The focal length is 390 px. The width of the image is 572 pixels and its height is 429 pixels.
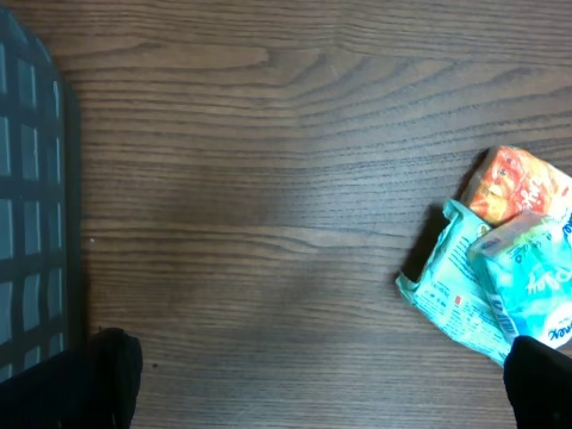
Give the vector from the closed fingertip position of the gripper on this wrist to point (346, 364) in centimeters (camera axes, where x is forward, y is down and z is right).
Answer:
(17.2, 7.0, 3.5)

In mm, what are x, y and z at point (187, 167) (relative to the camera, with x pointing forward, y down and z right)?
(271, -32, -66)

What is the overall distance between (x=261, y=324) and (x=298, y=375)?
4.4 centimetres

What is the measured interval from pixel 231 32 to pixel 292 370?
0.24 metres

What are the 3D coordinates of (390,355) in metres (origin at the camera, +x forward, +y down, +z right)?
(0.265, 0.099, 0.073)

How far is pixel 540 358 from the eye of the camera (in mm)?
78

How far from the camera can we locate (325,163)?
0.27 meters

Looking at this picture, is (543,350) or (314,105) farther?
(314,105)

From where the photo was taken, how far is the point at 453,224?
23.4 centimetres

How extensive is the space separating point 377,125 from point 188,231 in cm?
14.9

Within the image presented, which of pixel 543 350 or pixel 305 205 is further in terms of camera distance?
pixel 305 205

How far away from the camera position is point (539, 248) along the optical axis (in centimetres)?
20.7

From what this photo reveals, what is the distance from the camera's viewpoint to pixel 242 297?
10.62 inches

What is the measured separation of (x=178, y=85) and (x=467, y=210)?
0.21 m

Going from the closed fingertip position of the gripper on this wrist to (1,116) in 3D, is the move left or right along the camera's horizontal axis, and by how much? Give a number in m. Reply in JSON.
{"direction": "left", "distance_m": 0.129}

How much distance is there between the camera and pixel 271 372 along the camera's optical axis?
26.9 centimetres

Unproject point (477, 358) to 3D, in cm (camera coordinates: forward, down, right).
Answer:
(26.3, 10.2, 13.6)

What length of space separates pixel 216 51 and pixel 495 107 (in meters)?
0.20

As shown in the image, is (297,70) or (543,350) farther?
(297,70)

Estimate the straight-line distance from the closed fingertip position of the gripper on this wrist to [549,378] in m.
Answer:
0.05

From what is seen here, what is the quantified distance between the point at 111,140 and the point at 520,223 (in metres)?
0.27

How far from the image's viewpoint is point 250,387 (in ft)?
0.89

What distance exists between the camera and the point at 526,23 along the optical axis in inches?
10.27

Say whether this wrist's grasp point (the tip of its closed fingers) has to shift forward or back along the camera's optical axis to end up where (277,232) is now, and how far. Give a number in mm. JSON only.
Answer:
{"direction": "forward", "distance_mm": 174}

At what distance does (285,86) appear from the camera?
0.880ft
